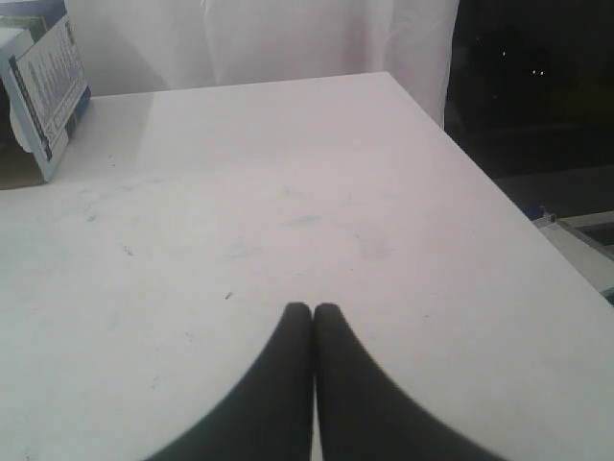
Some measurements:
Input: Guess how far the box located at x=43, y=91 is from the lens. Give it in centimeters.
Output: 49
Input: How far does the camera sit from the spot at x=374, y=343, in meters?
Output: 0.30
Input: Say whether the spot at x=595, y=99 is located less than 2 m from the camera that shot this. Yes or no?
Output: Yes
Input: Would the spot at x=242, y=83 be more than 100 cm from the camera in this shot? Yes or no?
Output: No
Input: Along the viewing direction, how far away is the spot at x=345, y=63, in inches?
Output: 29
